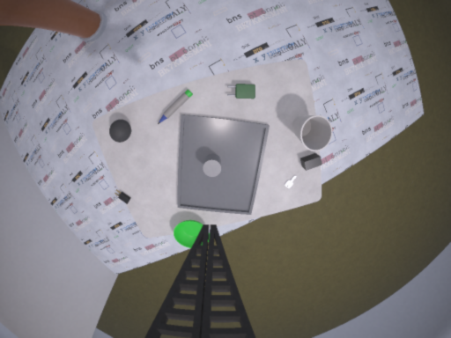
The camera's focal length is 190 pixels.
| offset from gripper axis to the cup | right 230 millimetres and up 3 millimetres |
| the cup offset from the jaw tips along pointing direction | 329 millimetres |
| the marker height off gripper centerline, wrist view | up 61 millimetres |
| fingertips to the plug located at <243, 91> | 340 millimetres |
| TCP delta to the ball | left 225 millimetres, up 17 millimetres and forward 289 millimetres |
| gap fingertips the key | 414 millimetres |
| the block fingertip range | 395 millimetres |
